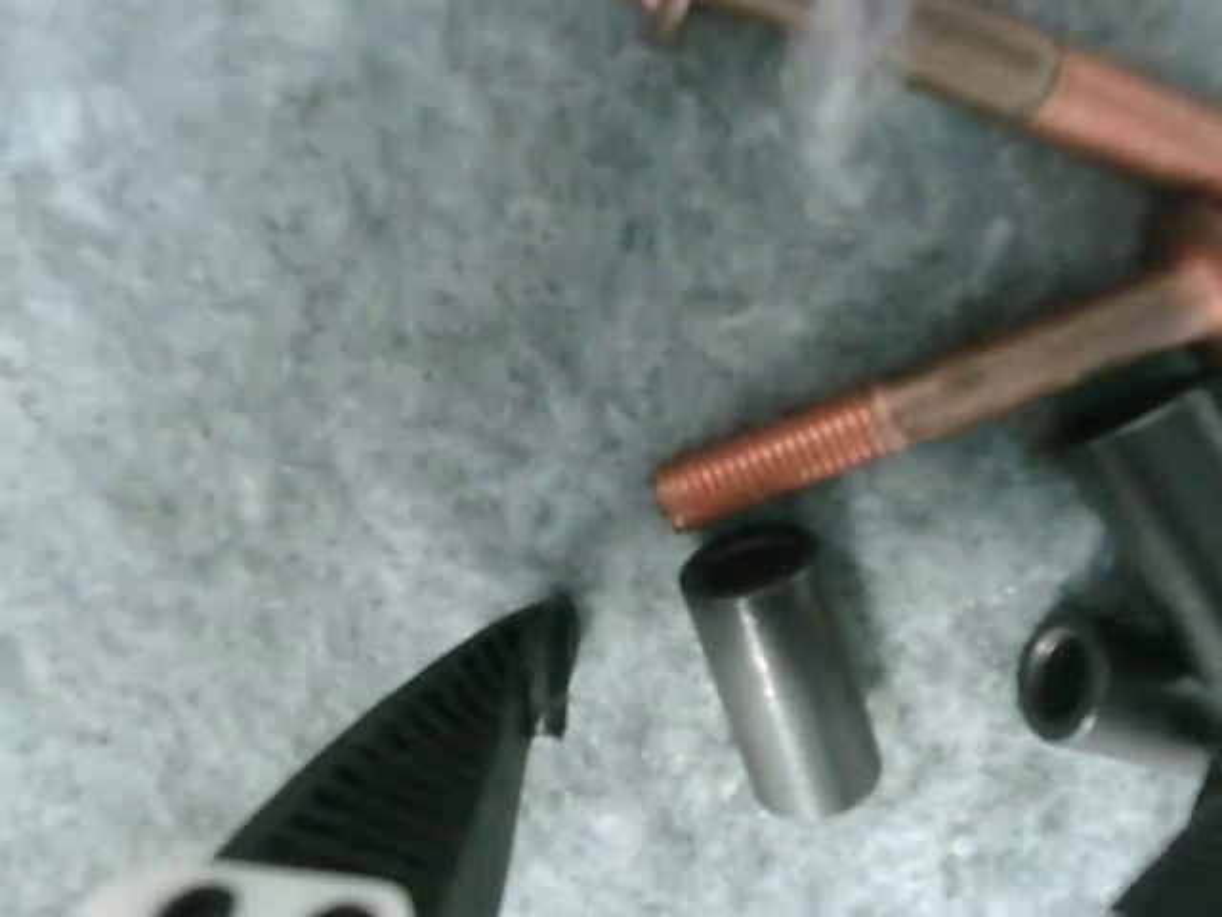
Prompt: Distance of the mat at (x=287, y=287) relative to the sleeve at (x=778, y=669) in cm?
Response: Approximately 7.9 cm.

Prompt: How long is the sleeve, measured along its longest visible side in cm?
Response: Approximately 4.1 cm.

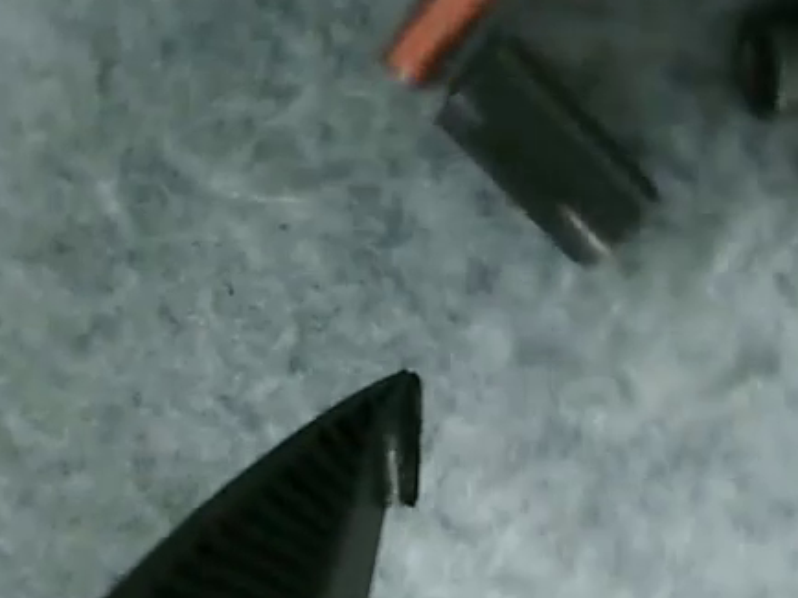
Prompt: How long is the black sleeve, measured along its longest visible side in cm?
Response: Approximately 3.6 cm.

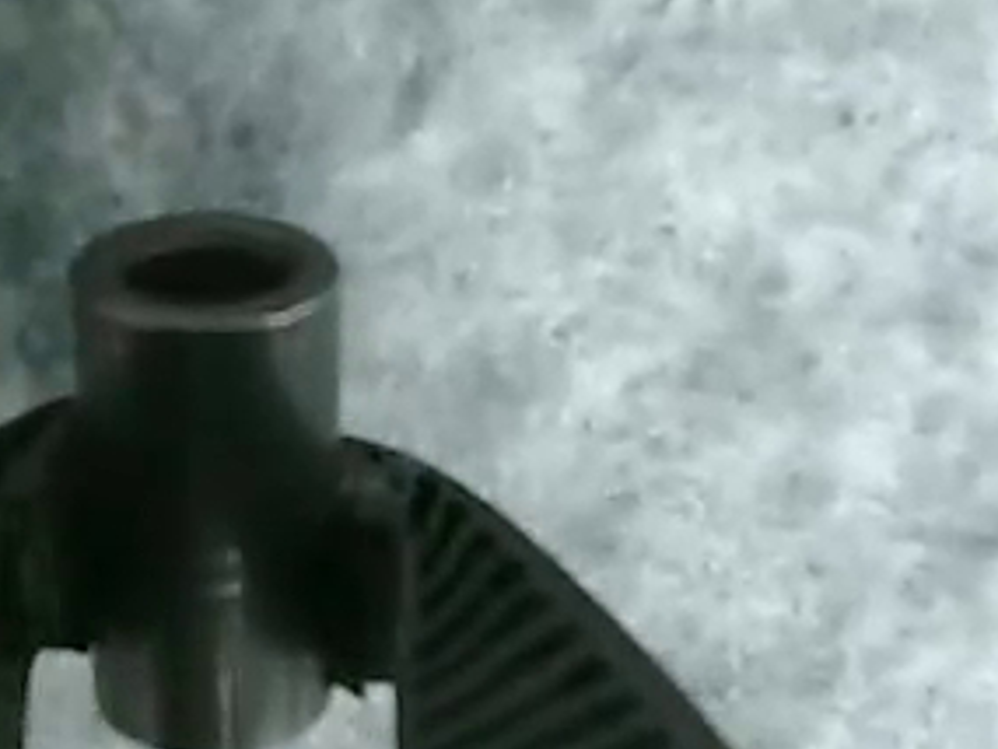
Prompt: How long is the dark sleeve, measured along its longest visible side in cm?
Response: Approximately 3.9 cm.

